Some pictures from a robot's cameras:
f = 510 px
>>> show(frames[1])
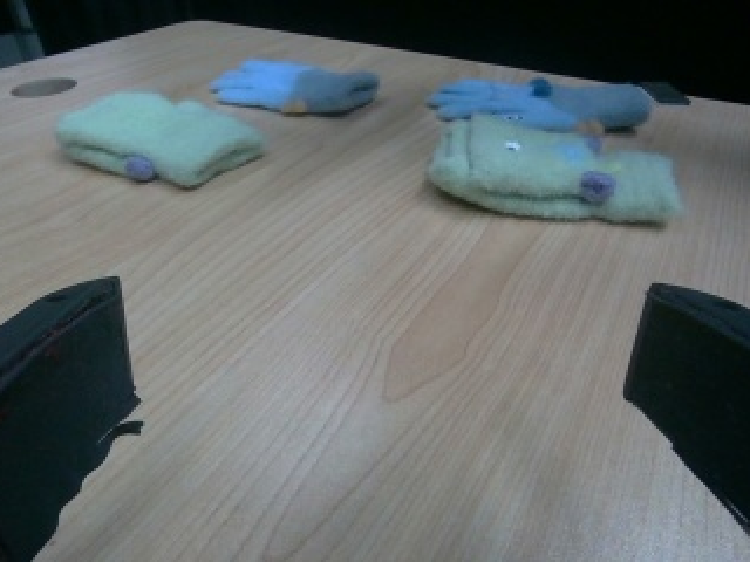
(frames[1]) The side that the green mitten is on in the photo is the right.
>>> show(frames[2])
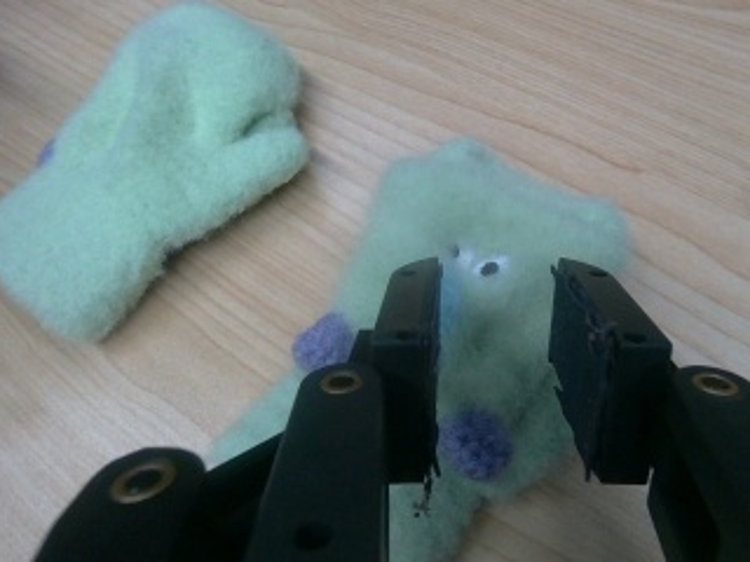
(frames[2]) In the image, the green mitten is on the left.
